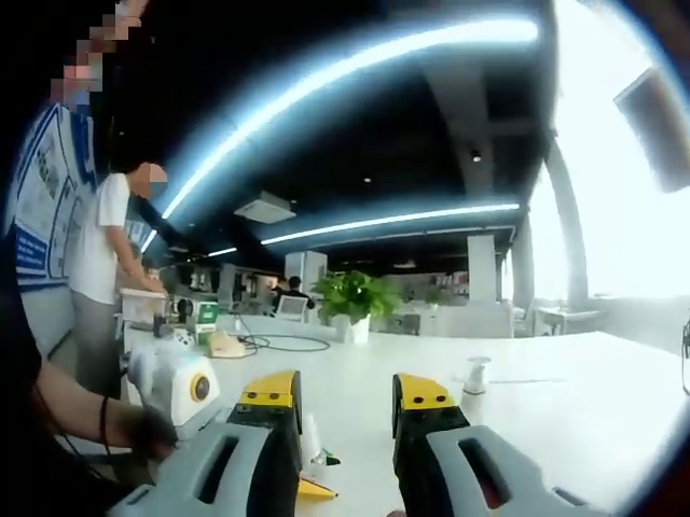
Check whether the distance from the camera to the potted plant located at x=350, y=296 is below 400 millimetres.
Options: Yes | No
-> No
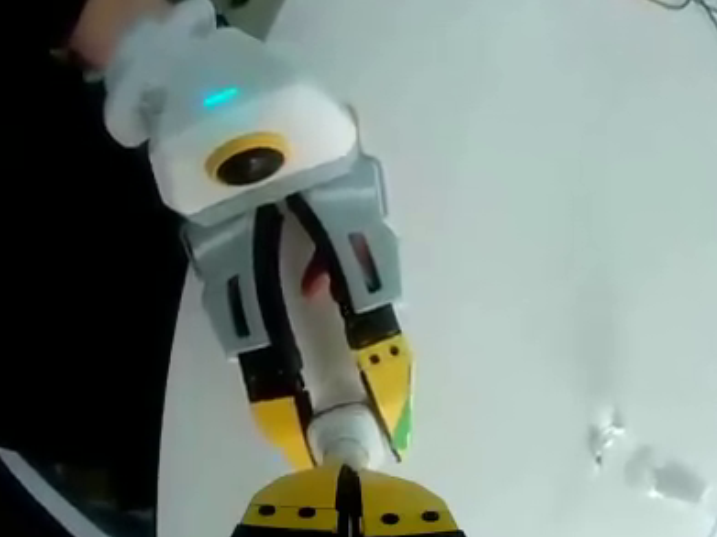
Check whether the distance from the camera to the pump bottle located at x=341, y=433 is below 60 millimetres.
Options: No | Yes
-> No
